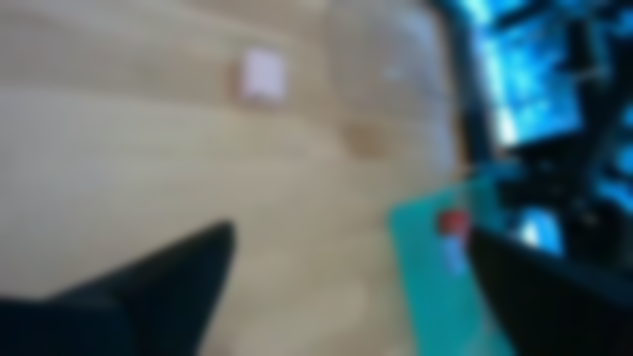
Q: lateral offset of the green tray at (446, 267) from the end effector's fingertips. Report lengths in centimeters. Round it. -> right 15
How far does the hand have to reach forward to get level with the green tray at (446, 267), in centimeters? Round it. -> 24
